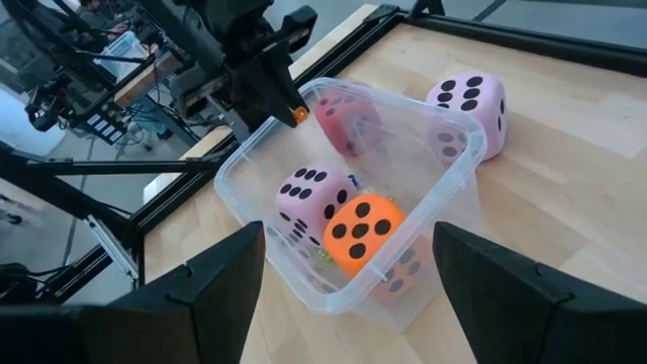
**Question:** What's the depth to point x=58, y=31, in inches?
**Answer:** 68.7

**Question:** what is distance of point x=519, y=340 to the camera
In inches, please.
**Answer:** 2.7

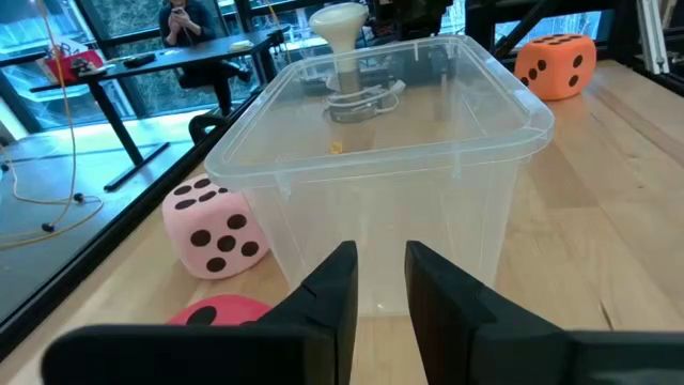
**Question:** What's the depth to point x=597, y=279, in inches?
**Answer:** 10.3

**Question:** what is distance of point x=339, y=217 to the camera
In inches, please.
**Answer:** 7.8

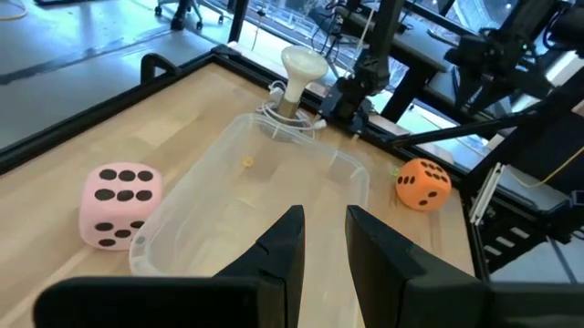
**Question:** What's the depth to point x=180, y=163, in inches?
**Answer:** 18.6

**Question:** what is distance of point x=411, y=168 to the camera
In inches, please.
**Answer:** 24.3

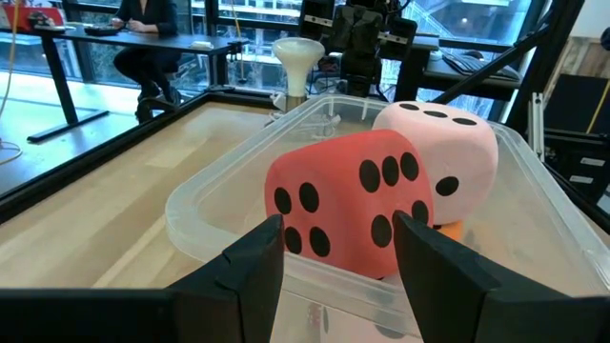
**Question:** What's the depth to point x=181, y=227, in inches?
**Answer:** 6.0

**Question:** what is distance of point x=405, y=272 to the camera
In inches, please.
**Answer:** 3.7

